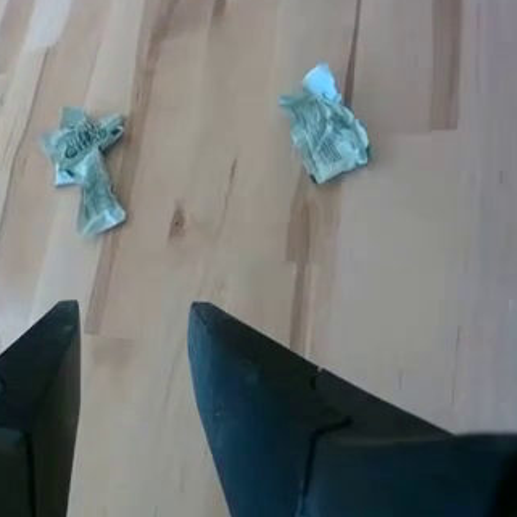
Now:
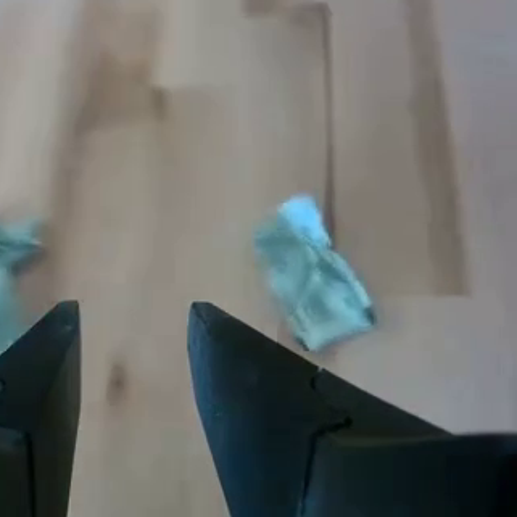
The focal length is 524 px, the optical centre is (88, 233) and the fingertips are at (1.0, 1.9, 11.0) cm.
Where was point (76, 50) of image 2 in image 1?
out of view
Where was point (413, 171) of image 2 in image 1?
[423, 32]
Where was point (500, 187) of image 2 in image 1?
[499, 36]
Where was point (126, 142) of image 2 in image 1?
[191, 44]
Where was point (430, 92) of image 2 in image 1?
out of view
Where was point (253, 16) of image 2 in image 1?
out of view
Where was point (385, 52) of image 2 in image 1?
out of view
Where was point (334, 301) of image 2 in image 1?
[341, 145]
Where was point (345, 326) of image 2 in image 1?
[347, 164]
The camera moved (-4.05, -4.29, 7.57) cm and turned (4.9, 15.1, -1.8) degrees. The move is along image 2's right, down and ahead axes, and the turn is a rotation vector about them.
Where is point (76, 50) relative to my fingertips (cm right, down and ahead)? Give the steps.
Same point in image 1: out of view, so can't triangulate
Depth by eye ≈ 31.5 cm
Right of the camera = (x - centre x) * depth / focal length = (76 - 88) * 31.5 / 524 = -0.7 cm
Down from the camera = (y - centre y) * depth / focal length = (50 - 233) * 31.5 / 524 = -11.0 cm
Offset = (right, down, depth) - fingertips = (-0.7, -11.0, 31.5) - (1.0, 1.9, 11.0) = (-1.7, -12.9, 20.5) cm
Between the fingers? no
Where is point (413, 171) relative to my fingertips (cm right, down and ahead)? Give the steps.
Same point in image 1: (423, 32)
Lens distortion: small
Corrected for the turn = (423, 32) rotated by (-4.9, -15.1, 1.8) degrees = (252, 109)
Shift in x = 252 - 413 = -161 px
Pixels from centre = 252 - 88 = 164 px
Depth = (focal length * move right - pixels from centre * move ahead) / shift = (524 * (-4.05) - 164 * 7.57) / (-161) = (-2122.2 - 1241.48) / (-161) = -3363.68 / (-161) = 20.9 cm
Right of the camera = (x - centre x) * depth / focal length = (413 - 88) * 20.9 / 524 = 13.0 cm
Down from the camera = (y - centre y) * depth / focal length = (171 - 233) * 20.9 / 524 = -2.5 cm
Offset = (right, down, depth) - fingertips = (13.0, -2.5, 20.9) - (1.0, 1.9, 11.0) = (12.0, -4.4, 9.9) cm
Between the fingers? no
